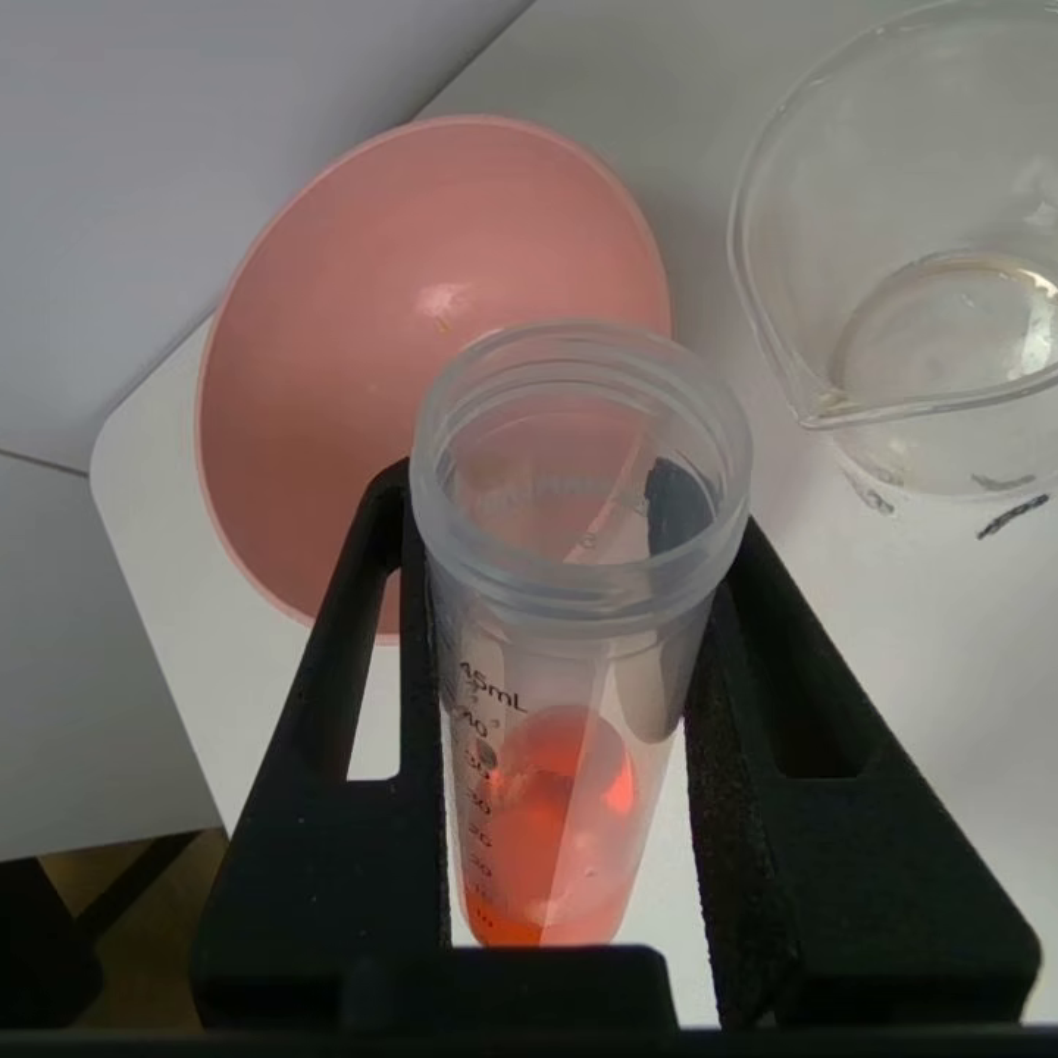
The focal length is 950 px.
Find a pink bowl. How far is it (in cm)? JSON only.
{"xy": [463, 232], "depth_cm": 30.2}
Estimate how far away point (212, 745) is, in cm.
36.8
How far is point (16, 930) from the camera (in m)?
0.892
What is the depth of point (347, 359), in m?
0.319
